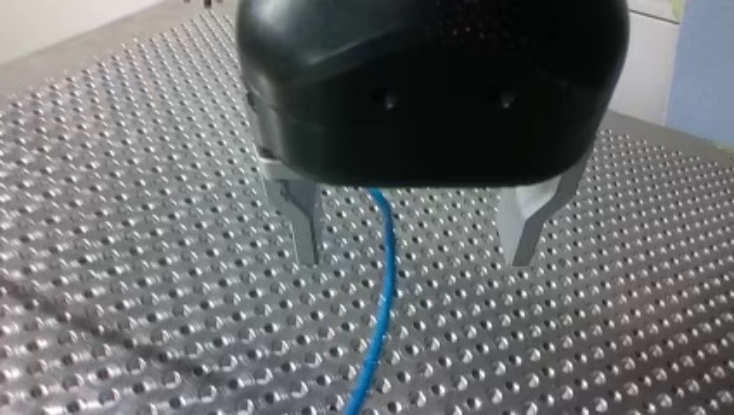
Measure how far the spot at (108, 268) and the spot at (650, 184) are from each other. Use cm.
48.7
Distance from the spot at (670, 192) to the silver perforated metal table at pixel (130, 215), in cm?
48.8
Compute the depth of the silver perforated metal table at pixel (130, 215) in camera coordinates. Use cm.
35.3
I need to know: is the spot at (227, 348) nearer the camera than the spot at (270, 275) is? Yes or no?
Yes
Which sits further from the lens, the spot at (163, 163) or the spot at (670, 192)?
spot at (670, 192)
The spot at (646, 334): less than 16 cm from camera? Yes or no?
No
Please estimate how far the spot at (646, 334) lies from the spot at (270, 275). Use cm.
25.4
